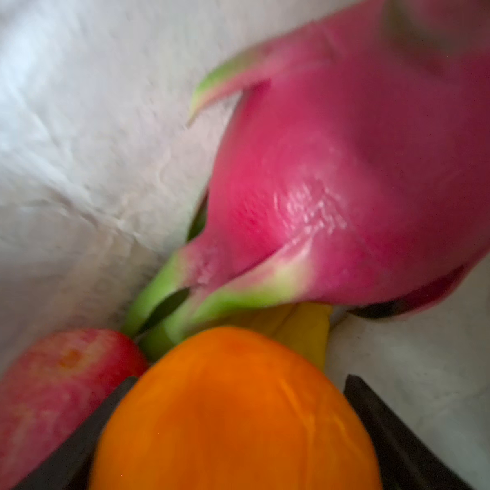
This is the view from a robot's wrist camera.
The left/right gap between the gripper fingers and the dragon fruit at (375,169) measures 2.8cm right.
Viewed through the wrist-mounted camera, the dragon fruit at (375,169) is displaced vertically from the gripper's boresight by 7.4cm up.
